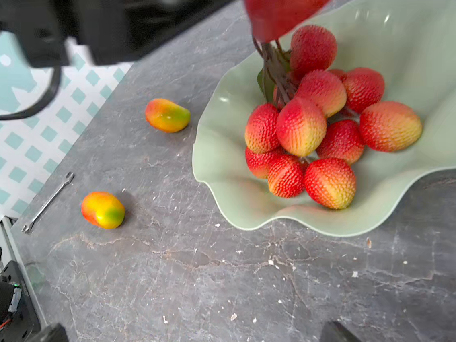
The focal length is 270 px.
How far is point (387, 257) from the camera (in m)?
0.19
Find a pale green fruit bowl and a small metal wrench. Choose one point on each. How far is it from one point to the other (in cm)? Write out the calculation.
Pale green fruit bowl: pixel (435, 46), depth ≈ 20.0 cm
Small metal wrench: pixel (68, 177), depth ≈ 56.2 cm
Difference across the image ≈ 44.9 cm
Depth difference = 56.2 − 20.0 = 36.2 cm
Distance = √(difference across the image² + depth difference²) = √(44.9² + 36.2²) = 57.7 cm
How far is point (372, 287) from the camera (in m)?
0.19
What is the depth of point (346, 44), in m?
0.26
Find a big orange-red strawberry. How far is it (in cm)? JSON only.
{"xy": [390, 122], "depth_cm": 19.5}
